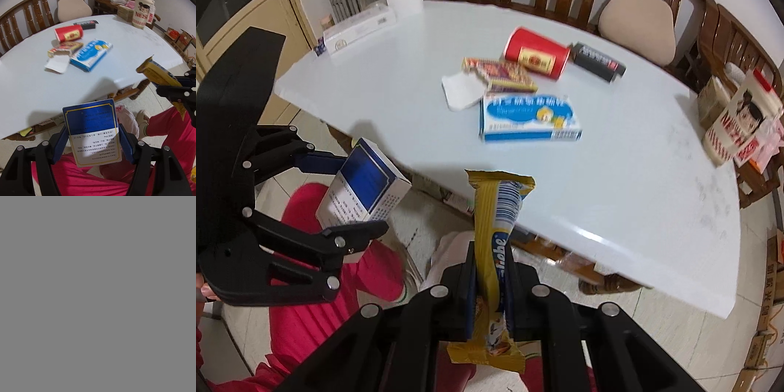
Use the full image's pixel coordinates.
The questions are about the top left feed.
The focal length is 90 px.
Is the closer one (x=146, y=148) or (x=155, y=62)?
(x=146, y=148)

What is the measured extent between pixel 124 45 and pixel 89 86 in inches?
7.61

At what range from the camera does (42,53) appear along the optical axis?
246mm

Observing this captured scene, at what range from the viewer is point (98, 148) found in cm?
9.9

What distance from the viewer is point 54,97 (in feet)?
0.617

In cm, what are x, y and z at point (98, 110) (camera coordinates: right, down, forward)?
(0.1, 1.4, 10.2)

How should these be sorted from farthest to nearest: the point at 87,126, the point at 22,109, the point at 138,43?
1. the point at 138,43
2. the point at 22,109
3. the point at 87,126

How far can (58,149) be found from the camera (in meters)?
0.072

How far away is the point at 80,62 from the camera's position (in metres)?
0.200

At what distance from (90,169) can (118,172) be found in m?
0.315

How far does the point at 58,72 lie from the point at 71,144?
0.170m

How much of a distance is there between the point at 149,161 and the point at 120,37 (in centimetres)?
35.9

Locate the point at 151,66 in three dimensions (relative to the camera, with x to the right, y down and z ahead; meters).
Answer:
(0.068, -0.041, 0.100)

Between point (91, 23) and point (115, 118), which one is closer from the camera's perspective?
point (115, 118)

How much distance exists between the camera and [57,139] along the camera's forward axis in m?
0.079

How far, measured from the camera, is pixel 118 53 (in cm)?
24.4

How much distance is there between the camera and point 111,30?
0.996 feet
